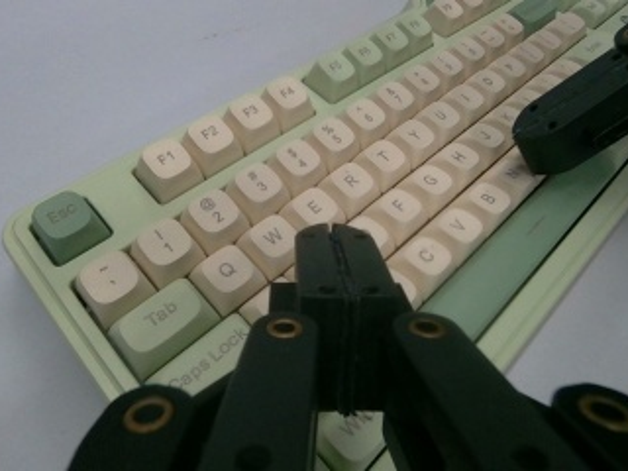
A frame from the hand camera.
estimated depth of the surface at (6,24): 0.248 metres
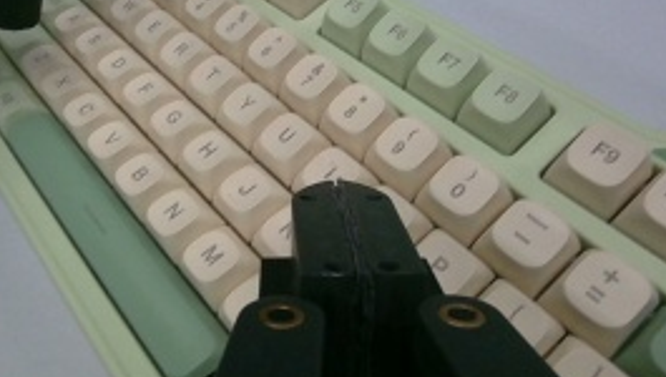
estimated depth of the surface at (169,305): 0.136 metres
